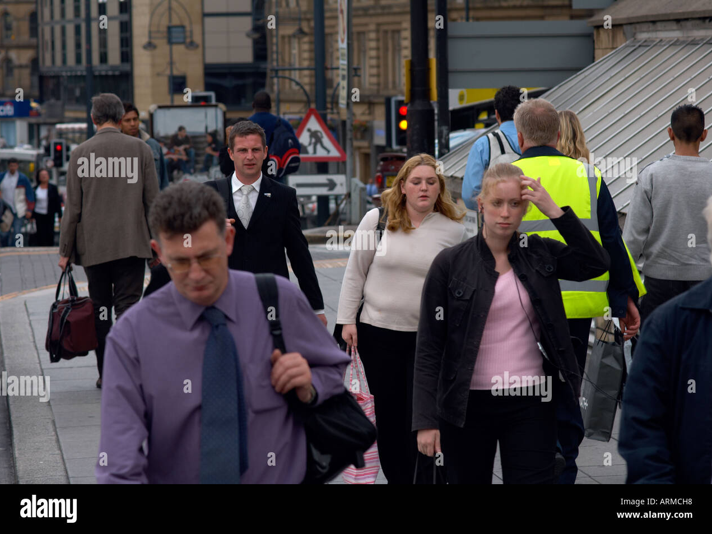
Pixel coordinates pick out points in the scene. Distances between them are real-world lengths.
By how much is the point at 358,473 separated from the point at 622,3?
12502 mm

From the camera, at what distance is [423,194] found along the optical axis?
878 centimetres

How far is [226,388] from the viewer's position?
186 inches

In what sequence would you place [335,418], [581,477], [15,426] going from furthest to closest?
1. [15,426]
2. [581,477]
3. [335,418]

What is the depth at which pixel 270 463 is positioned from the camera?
4922 millimetres

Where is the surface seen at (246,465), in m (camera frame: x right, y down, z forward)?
(-0.27, 0.50, 4.81)

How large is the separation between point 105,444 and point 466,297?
247cm

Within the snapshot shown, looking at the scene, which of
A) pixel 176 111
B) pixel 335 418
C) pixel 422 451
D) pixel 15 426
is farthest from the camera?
pixel 176 111

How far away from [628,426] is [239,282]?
1.08 meters

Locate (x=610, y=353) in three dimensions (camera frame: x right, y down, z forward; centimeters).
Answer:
(121, 41, 910)

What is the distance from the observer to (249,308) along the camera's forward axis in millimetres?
4899

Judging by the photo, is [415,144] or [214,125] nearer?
[415,144]

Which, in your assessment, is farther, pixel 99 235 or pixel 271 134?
pixel 271 134

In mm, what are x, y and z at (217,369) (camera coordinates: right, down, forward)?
(-340, 252, 4719)

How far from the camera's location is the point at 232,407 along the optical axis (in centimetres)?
474

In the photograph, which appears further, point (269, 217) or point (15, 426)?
point (15, 426)

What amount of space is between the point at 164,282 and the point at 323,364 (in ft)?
4.97

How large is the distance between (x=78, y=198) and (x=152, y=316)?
808 cm

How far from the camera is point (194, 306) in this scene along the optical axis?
189 inches

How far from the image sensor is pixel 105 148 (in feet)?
41.5

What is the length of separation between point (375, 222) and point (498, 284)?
7.14 feet

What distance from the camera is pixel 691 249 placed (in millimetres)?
10098

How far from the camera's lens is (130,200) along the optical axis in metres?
12.8
